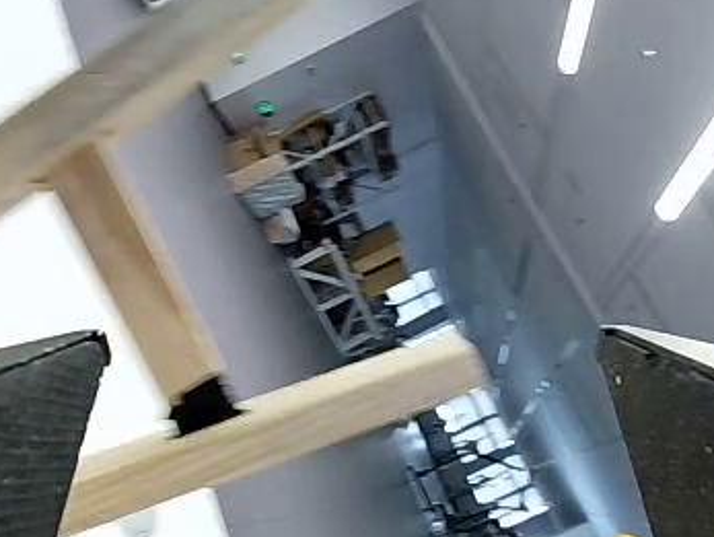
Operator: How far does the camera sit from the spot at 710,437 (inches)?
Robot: I'd estimate 2.8 inches.
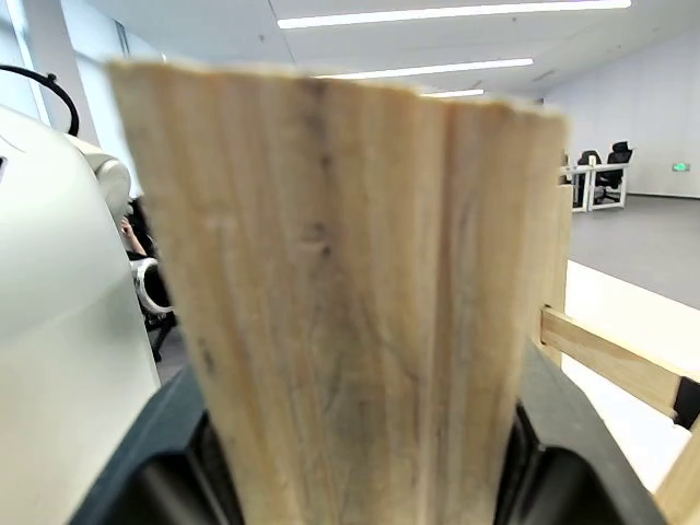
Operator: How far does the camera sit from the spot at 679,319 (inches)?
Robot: I'd estimate 20.0 inches.
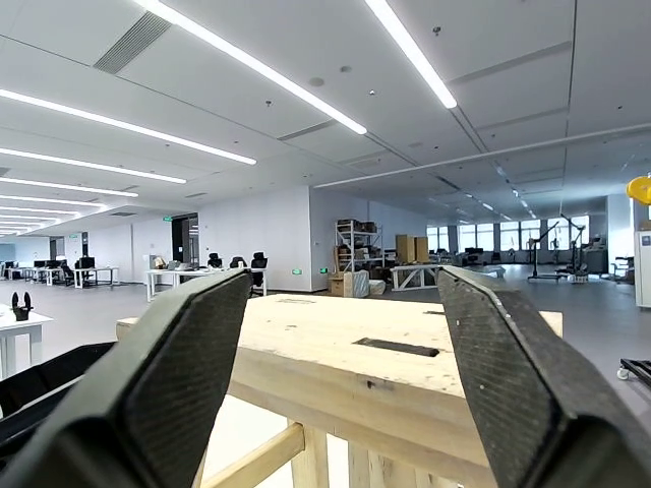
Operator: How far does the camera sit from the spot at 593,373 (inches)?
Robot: I'd estimate 2.1 inches.
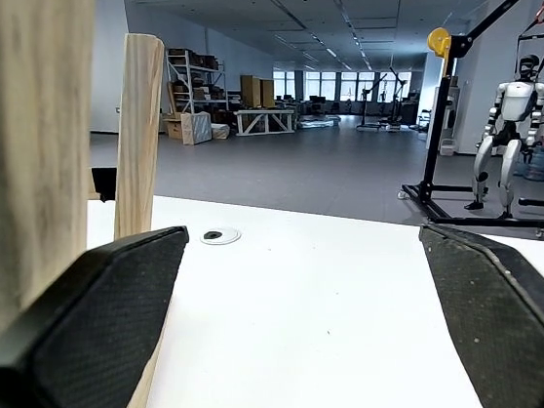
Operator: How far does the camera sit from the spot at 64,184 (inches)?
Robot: I'd estimate 3.2 inches.
